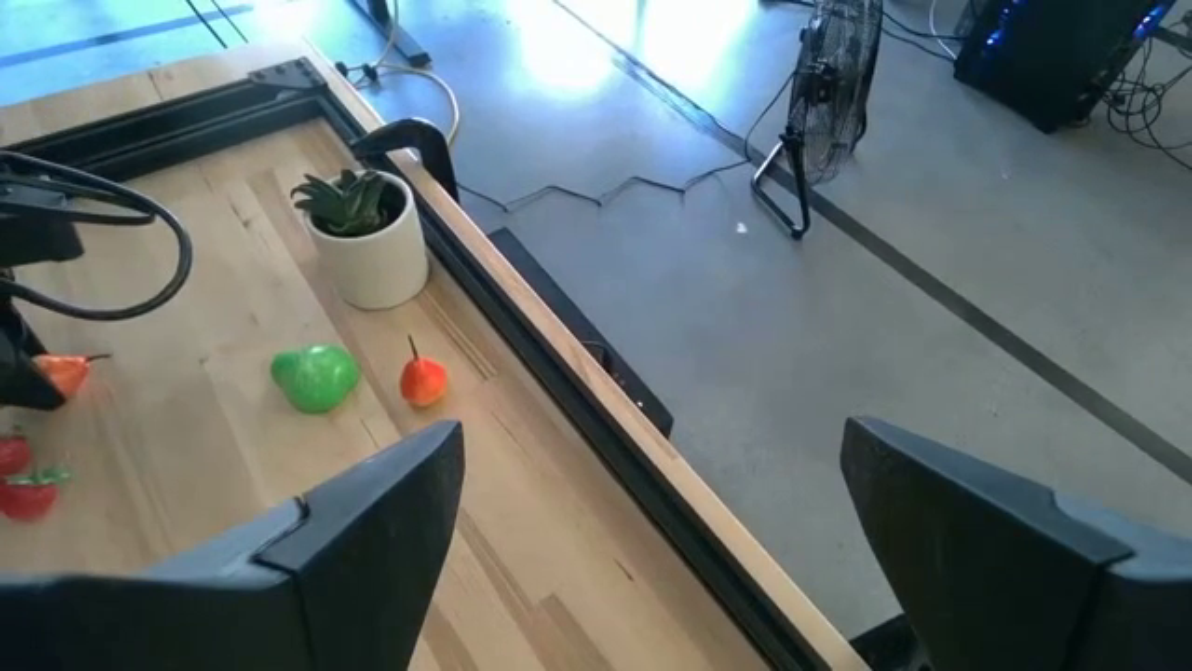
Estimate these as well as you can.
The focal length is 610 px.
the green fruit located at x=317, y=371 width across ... 5 centimetres
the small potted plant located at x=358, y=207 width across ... 7 centimetres
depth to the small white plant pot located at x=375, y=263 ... 43 centimetres
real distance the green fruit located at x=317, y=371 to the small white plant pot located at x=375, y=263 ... 8 centimetres
